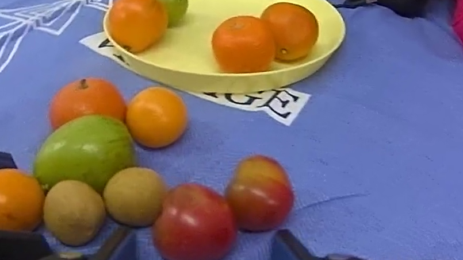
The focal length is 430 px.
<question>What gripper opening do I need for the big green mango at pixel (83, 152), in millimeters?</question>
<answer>44 mm</answer>
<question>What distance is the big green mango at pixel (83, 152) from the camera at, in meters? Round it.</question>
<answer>0.18 m</answer>
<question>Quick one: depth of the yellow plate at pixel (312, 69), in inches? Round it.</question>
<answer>11 in</answer>
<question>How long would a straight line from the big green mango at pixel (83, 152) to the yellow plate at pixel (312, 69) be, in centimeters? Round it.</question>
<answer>16 cm</answer>
